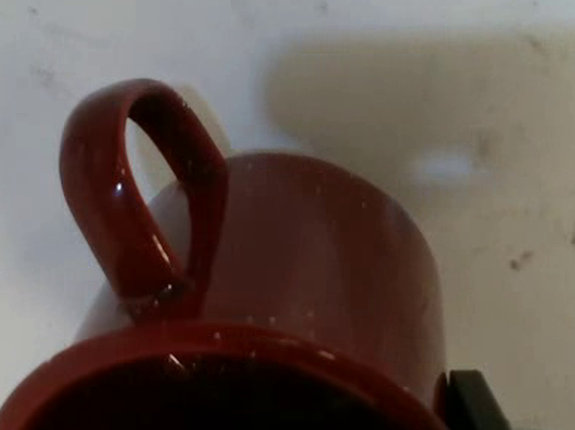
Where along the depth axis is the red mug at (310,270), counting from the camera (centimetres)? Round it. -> 15
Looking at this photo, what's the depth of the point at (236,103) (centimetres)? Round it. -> 25
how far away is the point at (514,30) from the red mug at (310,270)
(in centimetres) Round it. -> 11
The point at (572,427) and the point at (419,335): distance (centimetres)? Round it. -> 12
